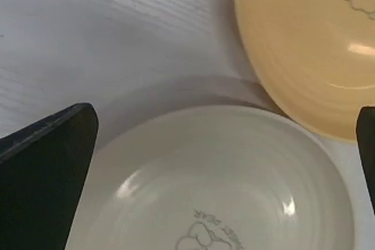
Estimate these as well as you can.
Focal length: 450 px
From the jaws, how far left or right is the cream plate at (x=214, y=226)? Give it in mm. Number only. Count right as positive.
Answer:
-13
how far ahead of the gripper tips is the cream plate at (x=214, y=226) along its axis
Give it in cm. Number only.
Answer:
1.4
